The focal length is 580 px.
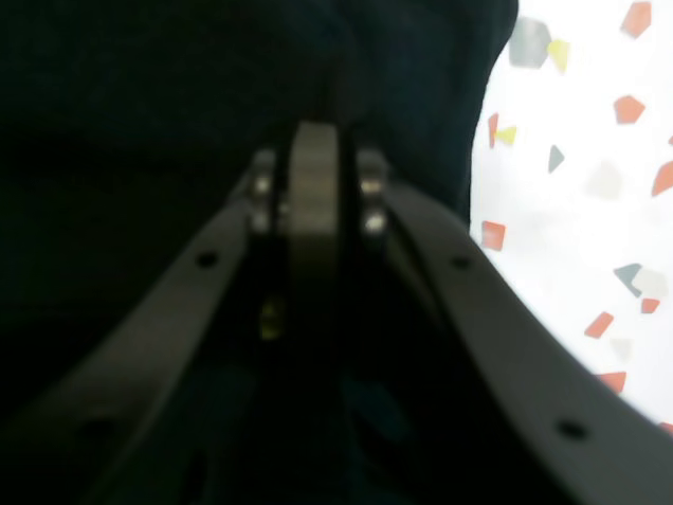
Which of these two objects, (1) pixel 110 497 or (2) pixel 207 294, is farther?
(2) pixel 207 294

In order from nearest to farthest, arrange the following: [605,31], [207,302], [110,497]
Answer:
[110,497] < [207,302] < [605,31]

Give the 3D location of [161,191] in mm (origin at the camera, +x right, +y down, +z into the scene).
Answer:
(-42, -15, 140)

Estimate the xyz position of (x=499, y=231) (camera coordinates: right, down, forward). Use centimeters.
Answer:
(4.7, -0.6, 16.8)

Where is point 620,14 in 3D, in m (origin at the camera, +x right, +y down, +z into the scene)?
(0.081, -0.068, 0.162)

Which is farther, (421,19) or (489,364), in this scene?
(421,19)

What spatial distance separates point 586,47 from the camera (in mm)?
162

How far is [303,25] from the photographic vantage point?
0.132 m

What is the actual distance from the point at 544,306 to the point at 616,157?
0.048 metres

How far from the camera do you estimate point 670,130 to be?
0.557 feet

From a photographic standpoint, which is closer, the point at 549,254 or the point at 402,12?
the point at 402,12

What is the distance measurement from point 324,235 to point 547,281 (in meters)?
0.104

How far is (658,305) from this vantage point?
17.8 cm

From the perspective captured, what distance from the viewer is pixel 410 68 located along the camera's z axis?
137mm

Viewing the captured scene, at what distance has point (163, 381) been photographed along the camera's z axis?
0.063 m

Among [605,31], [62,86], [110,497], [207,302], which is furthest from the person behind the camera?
[605,31]

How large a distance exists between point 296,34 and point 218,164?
0.036 metres

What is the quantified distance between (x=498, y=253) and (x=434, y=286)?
3.75 inches

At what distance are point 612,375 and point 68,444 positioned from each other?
0.546 ft

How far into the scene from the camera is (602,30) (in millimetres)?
162

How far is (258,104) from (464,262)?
74 mm

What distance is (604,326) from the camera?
0.177 m

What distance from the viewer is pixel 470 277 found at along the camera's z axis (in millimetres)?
80
